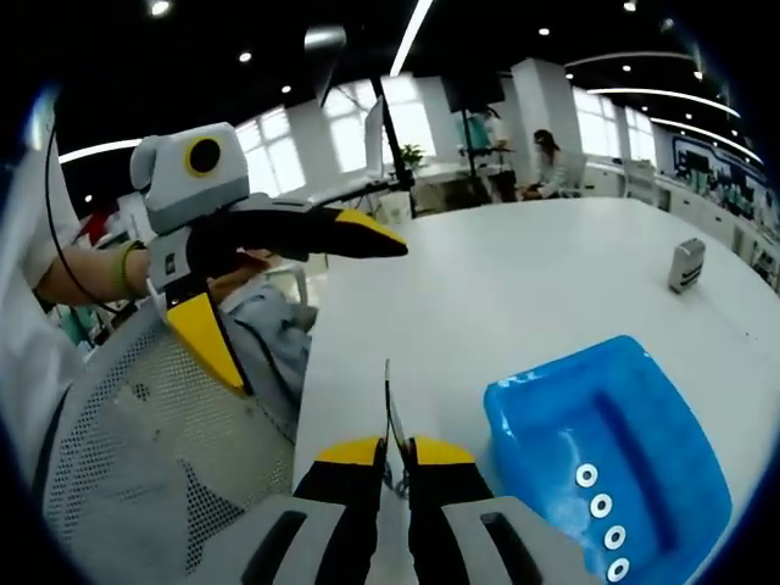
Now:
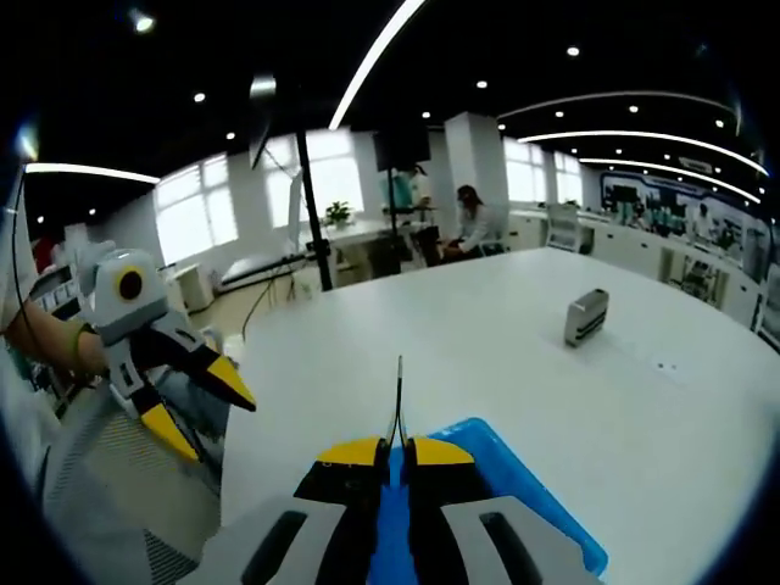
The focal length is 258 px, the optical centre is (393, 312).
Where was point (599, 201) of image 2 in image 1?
[672, 166]
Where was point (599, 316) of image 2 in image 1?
[698, 267]
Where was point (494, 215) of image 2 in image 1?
[571, 162]
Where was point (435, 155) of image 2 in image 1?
[508, 98]
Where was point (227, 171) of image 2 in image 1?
[287, 122]
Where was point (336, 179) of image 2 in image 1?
[405, 124]
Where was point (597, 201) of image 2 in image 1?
[671, 165]
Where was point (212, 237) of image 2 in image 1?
[278, 185]
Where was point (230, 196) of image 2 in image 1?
[294, 145]
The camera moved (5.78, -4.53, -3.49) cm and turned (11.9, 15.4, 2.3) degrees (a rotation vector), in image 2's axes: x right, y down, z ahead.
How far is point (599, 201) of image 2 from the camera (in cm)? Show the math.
In image 1: (672, 166)
Lens distortion: too large to triangulate
Depth by eye ≈ 519.6 cm
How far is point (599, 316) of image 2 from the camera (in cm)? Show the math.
In image 1: (698, 267)
Lens distortion: too large to triangulate
Depth by eye ≈ 32.7 cm
